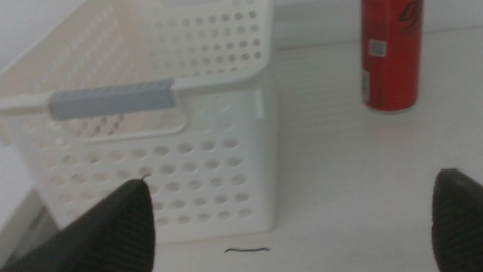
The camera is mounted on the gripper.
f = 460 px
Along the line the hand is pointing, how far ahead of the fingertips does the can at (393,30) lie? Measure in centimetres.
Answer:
30.0
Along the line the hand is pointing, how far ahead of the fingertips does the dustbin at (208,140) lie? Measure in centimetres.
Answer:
14.3
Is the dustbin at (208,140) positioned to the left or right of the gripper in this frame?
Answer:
left
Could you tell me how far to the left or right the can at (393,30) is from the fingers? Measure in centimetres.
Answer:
right by 9.8
